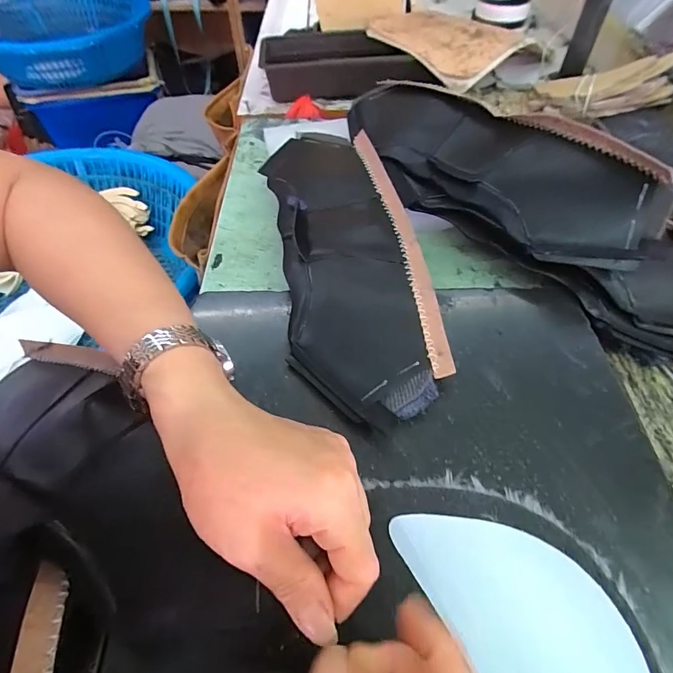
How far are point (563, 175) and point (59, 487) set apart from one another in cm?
41.8

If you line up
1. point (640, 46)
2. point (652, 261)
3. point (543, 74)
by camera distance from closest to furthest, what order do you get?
point (652, 261) → point (640, 46) → point (543, 74)

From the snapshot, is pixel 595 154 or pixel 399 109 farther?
pixel 399 109

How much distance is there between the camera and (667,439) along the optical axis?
0.893 feet

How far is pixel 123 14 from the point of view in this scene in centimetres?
134.0

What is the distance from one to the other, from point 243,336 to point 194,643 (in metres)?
0.201

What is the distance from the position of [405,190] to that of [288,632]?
34.2 centimetres

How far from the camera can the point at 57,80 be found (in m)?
1.140

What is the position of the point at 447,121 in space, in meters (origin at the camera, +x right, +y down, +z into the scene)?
(0.109, -0.211, 0.369)

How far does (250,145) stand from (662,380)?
1.639 feet

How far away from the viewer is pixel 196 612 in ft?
0.627

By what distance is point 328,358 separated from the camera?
264mm

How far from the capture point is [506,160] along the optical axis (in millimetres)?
318

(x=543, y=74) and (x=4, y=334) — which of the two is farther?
(x=4, y=334)

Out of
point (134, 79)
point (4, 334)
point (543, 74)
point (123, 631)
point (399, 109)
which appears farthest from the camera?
point (134, 79)

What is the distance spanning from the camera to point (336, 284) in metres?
0.294

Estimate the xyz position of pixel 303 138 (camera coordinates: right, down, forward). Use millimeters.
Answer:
(-36, -221, 424)

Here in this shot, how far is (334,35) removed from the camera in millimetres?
604

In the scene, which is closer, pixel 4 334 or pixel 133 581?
pixel 133 581

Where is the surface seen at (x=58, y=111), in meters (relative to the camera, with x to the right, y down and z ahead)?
(-0.890, -0.726, 1.247)

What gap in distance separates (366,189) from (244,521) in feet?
1.005

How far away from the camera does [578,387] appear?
260mm

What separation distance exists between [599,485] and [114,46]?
1694mm
